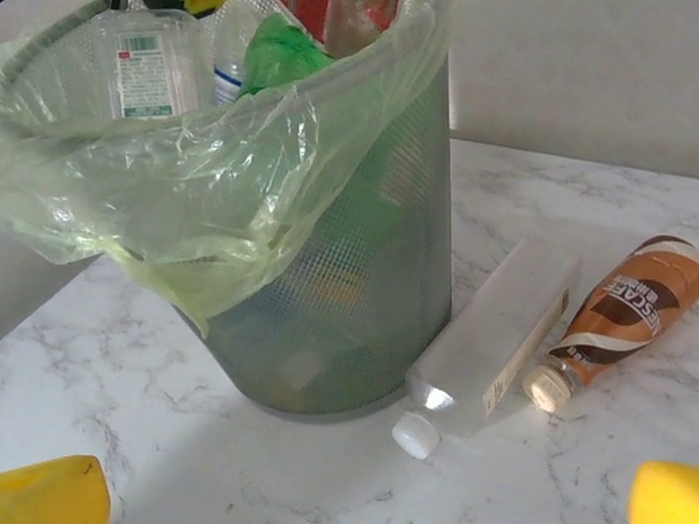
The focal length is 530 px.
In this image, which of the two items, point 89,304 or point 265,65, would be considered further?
point 89,304

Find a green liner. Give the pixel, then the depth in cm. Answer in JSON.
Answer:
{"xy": [135, 211], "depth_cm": 24.0}

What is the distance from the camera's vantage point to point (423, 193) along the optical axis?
0.321 meters

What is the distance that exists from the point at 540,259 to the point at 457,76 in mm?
305

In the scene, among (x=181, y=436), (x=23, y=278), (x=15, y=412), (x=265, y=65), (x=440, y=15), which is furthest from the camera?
(x=23, y=278)

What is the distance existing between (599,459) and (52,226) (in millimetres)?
364

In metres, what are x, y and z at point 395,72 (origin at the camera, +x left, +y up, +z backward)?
(-0.021, 0.085, -0.240)

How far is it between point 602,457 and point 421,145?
0.249 meters

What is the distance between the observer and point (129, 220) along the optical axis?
0.244 meters

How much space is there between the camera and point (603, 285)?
398mm

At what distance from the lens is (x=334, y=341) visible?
36.8 centimetres

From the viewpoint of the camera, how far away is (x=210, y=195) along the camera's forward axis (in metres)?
0.233

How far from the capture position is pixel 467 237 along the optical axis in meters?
0.542

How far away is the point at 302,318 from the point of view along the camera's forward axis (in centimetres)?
34.6

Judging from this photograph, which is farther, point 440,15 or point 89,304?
point 89,304

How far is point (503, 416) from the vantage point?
39.3 centimetres

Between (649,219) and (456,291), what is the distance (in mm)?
202

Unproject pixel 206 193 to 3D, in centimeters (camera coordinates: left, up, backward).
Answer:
(6.2, 2.9, -23.3)
